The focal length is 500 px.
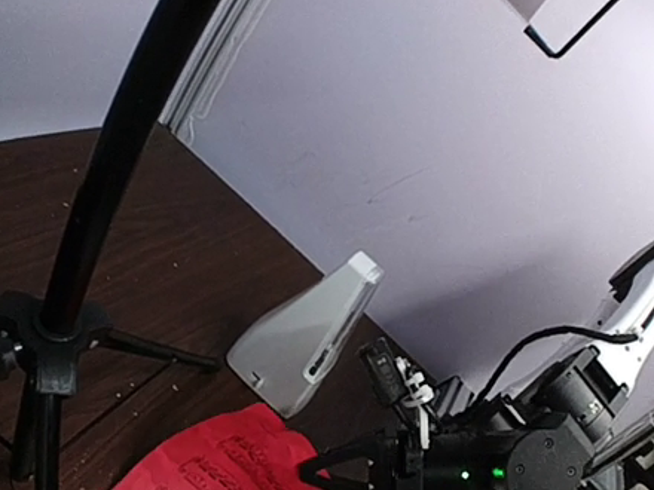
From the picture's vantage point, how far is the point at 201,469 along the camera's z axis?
43.4 cm

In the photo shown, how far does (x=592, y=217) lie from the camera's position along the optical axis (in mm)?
685

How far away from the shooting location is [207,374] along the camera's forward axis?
21.19 inches

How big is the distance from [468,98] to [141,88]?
66.1cm

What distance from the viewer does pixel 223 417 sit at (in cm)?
49.4

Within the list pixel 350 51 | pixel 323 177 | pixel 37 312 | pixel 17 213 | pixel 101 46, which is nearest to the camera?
pixel 37 312

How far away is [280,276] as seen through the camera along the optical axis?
763 millimetres

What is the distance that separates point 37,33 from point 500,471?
719 mm

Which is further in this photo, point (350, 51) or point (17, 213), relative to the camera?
point (350, 51)

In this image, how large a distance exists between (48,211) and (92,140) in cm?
21.4

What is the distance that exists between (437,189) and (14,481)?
2.288ft

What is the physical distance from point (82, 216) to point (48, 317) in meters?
0.065

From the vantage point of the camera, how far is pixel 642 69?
601 millimetres

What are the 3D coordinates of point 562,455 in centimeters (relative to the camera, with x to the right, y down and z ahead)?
(15.9, 13.6, 28.7)

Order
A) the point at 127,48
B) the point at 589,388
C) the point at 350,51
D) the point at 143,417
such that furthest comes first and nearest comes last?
the point at 350,51 → the point at 127,48 → the point at 143,417 → the point at 589,388

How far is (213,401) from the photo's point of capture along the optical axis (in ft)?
1.685

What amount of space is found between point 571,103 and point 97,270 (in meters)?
0.688

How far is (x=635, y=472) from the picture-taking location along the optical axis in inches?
38.56

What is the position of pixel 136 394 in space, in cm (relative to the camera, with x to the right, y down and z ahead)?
(-19.4, 14.8, 46.3)

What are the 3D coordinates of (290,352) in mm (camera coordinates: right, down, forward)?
(-39, 116, 531)

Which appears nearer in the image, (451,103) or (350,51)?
(451,103)

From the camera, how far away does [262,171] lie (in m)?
0.925

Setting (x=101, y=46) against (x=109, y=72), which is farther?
(x=109, y=72)
